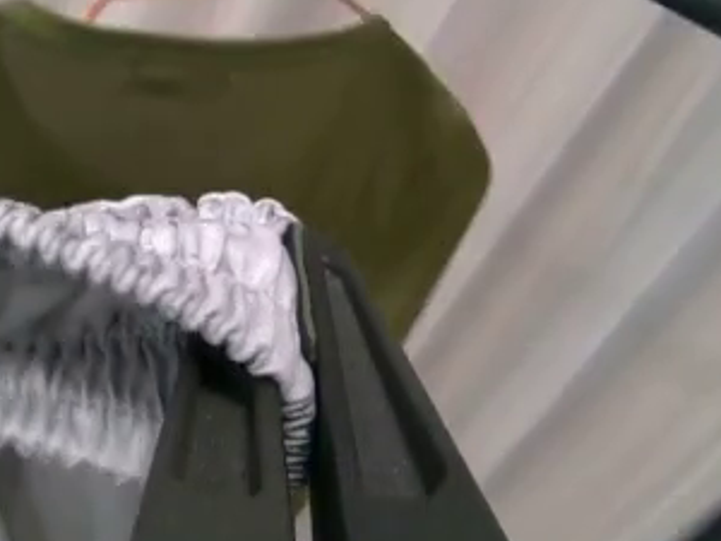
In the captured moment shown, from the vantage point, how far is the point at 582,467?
1.159 metres

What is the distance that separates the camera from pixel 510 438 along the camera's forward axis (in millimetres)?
1159

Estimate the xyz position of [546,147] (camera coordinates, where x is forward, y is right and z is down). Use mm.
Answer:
(1016, 220, -150)

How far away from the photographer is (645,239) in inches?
40.59

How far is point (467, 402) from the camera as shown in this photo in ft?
3.795

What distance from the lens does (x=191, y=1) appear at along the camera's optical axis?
3.480 feet

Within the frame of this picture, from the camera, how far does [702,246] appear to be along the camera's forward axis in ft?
3.359

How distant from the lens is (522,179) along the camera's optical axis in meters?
1.036

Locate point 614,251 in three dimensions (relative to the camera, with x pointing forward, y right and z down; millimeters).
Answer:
(1043, 305, -24)

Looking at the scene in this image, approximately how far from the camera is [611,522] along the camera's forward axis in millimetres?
1173

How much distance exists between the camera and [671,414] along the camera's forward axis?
1106 mm

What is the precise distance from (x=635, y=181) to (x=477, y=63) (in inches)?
9.25

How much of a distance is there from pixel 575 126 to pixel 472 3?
0.192 m

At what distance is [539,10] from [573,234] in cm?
27.6

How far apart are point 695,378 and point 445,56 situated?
0.516 metres

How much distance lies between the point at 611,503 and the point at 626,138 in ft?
1.676

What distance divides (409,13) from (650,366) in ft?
1.793

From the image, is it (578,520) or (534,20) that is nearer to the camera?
(534,20)

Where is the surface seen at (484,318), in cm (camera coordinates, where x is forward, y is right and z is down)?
(111.2, 16.1, 6.5)

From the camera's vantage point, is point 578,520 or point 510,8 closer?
point 510,8
